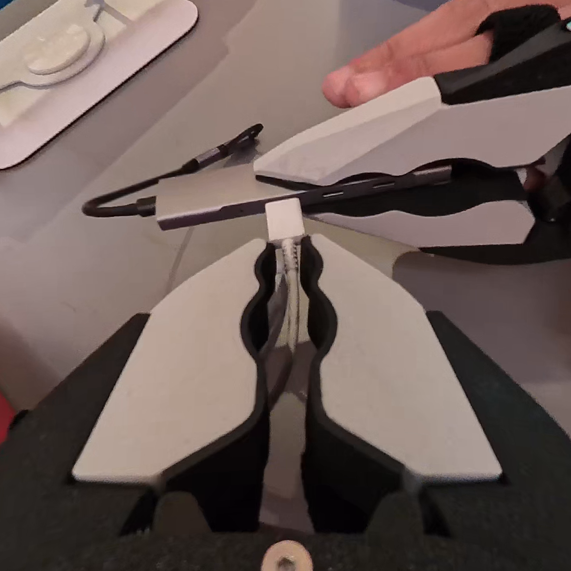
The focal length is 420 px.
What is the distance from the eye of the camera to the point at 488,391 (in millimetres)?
76

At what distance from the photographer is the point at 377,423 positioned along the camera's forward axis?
2.78 inches

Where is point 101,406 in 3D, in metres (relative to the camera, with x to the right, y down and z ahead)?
(-0.032, 0.021, 0.075)

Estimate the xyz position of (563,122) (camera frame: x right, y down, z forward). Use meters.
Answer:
(0.082, -0.048, 0.121)

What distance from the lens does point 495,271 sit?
22.1 cm

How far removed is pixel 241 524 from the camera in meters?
0.196

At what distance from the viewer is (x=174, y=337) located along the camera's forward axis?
3.49 inches

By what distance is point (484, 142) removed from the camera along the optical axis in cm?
12.7

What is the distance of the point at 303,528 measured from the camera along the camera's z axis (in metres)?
0.191

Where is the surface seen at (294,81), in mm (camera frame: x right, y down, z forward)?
(7, -153, 313)

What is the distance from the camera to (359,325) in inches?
3.57

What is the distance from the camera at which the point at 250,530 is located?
19.5 centimetres
